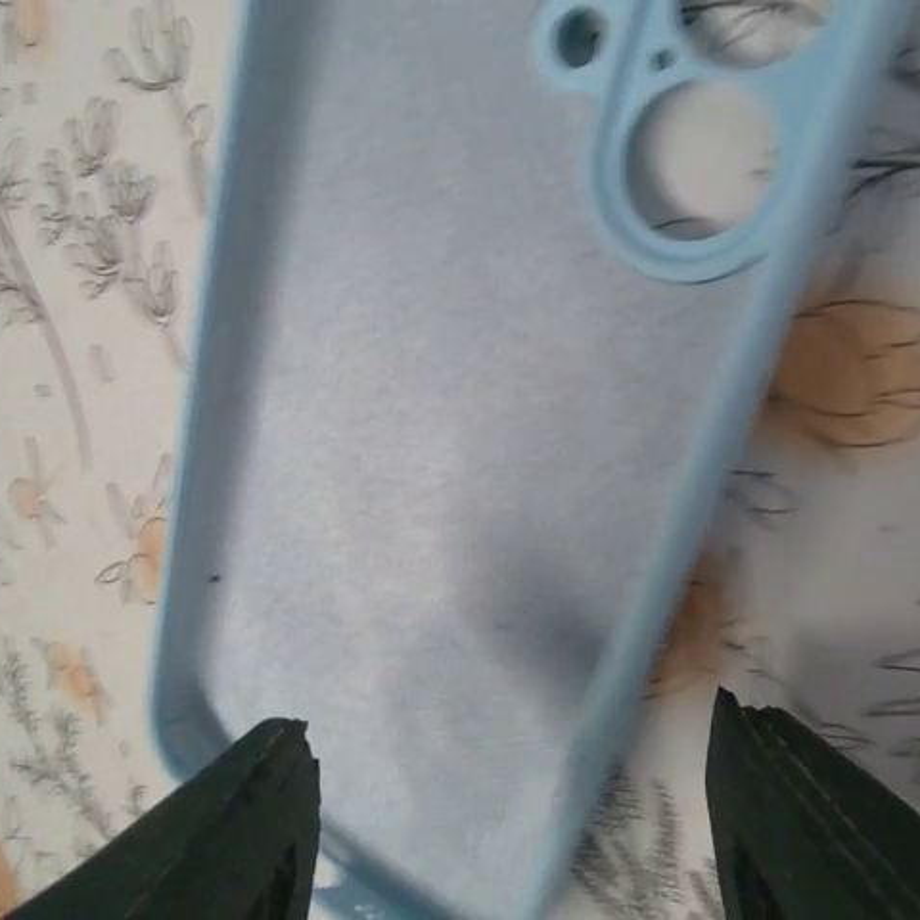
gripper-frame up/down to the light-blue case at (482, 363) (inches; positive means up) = +1.5
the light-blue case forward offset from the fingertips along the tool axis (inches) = 1.3
